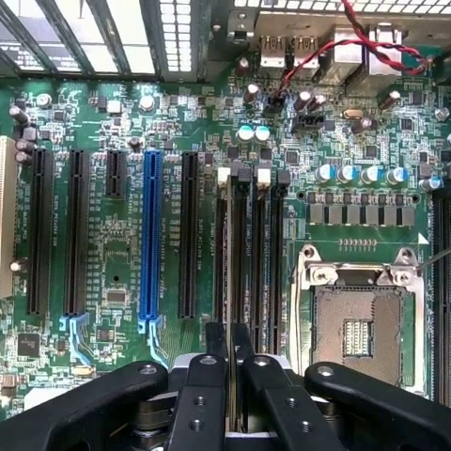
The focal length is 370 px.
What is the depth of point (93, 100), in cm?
21.0
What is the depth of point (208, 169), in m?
0.209
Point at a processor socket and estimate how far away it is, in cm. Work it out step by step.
Pixel: (363, 324)
Edge pixels: (290, 315), (425, 320)
Span in pixels = sqrt((425 - 290)**2 + (320 - 315)**2) = 135 px
Actual span ~ 7.8 cm
Distance from the camera = focal length * actual span / span in pixels = 370 * 7.8 / 135 = 21.4 cm
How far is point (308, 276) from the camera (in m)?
0.204
